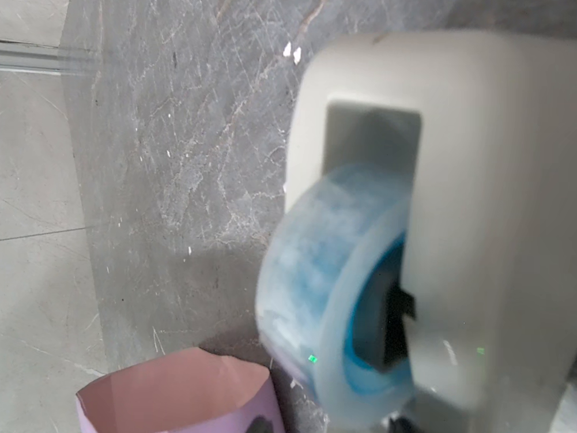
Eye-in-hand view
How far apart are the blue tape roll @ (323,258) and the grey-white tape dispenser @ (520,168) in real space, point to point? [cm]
3.2
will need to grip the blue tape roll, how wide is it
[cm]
2.4
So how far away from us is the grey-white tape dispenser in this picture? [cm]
5.4
